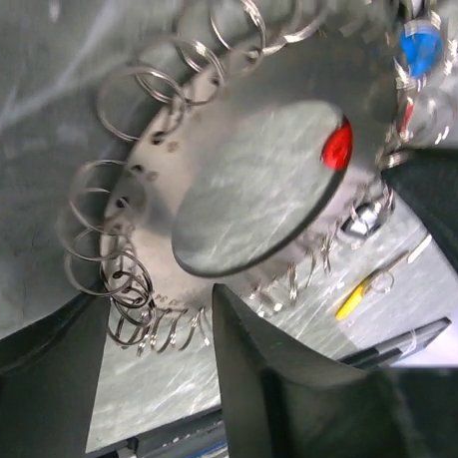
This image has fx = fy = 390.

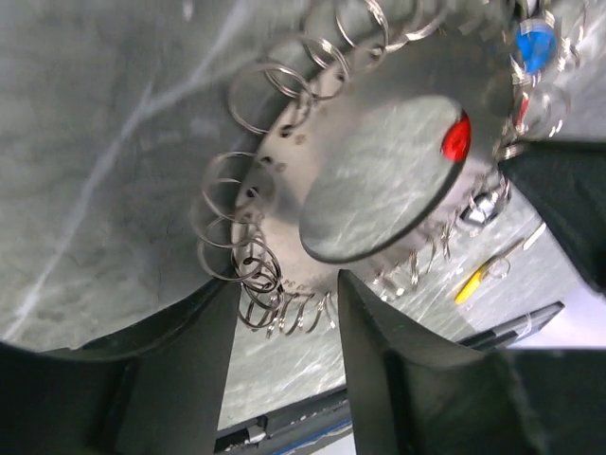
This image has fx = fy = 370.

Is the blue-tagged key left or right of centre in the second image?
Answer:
right
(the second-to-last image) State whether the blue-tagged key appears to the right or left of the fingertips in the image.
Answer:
right
